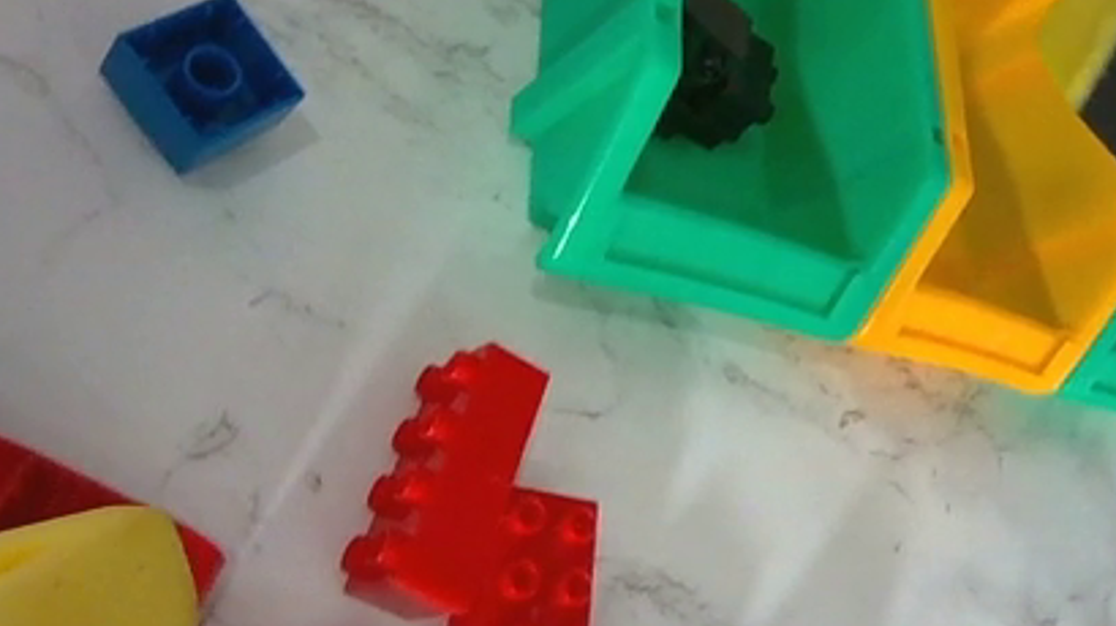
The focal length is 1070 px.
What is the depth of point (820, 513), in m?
0.370
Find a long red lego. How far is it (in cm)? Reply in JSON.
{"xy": [428, 553], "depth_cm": 24.2}
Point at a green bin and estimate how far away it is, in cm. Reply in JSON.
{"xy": [690, 235], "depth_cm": 31.1}
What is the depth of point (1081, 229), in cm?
43.4
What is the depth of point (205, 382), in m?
0.251
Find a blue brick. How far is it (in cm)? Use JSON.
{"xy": [200, 77], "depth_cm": 25.8}
